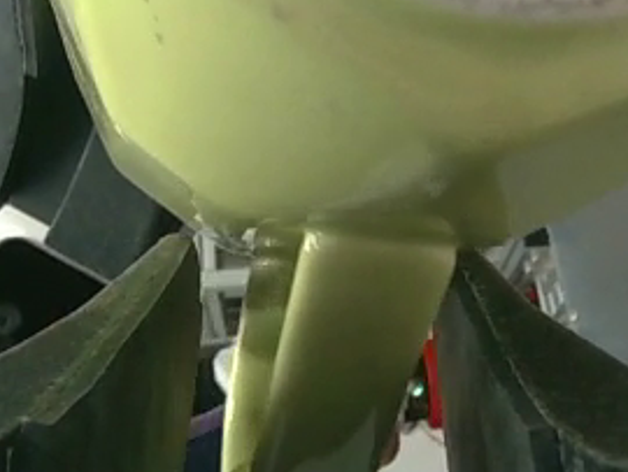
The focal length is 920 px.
- Which is farther away in this picture, the point at x=29, y=394 or the point at x=40, y=43?
A: the point at x=40, y=43
B: the point at x=29, y=394
- A: the point at x=40, y=43
- Which is farther away in this picture, the point at x=161, y=363 or the point at x=29, y=398?
A: the point at x=29, y=398
B: the point at x=161, y=363
- B: the point at x=161, y=363
- How far into the scene is the point at x=466, y=368, counting from the camera?
A: 10.1 centimeters
B: 5.3 centimeters
C: 2.8 centimeters
D: 1.5 centimeters
- A: 10.1 centimeters
- How far into the scene is the point at x=403, y=147, counting from the camera?
A: 3.8 centimeters
B: 8.1 centimeters
- B: 8.1 centimeters
- For this image, determine the depth of the point at x=440, y=224.
A: 21.8 centimeters
B: 10.1 centimeters
C: 4.6 centimeters
- B: 10.1 centimeters
- Straight-line distance, the point at x=466, y=368 to the point at x=40, y=43?
A: 13.4 centimeters
B: 20.1 centimeters
- A: 13.4 centimeters
